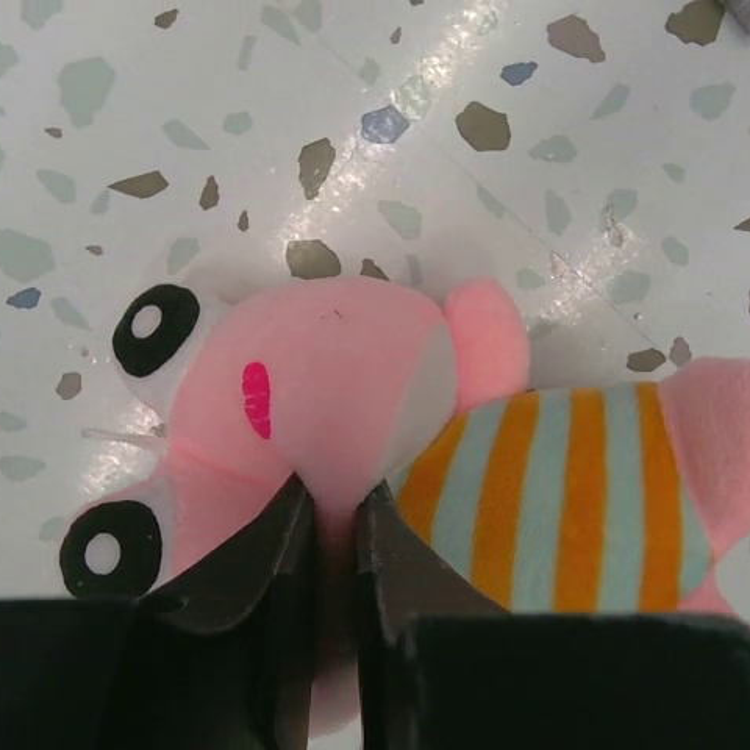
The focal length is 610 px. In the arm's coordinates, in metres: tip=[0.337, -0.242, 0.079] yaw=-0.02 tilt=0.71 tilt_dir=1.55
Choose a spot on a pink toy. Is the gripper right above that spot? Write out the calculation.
Pink toy: pixel (324, 382)
Where the gripper would land: (340, 480)
Offset right in the image ≈ -0.004 m
Offset up in the image ≈ 0.026 m
Image right, in the arm's axes = (cos(yaw), sin(yaw)) = (cos(-0.02), sin(-0.02)) = (1.000, -0.020)
Image up, in the arm's axes = (-sin(yaw), cos(yaw)) = (0.020, 1.000)
Move = offset right * image right + offset up * image up = -0.004 * (1.000, -0.020) + 0.026 * (0.020, 1.000) = (-0.003, 0.026) m
Target = tip + move = (0.337, -0.242) + (-0.003, 0.026) = (0.334, -0.216) m
Distance to move = sqrt((-0.003)^2 + 0.026^2) = 0.026 m
Lined up (within 0.02 m)? 0.026 >= 0.02, so no
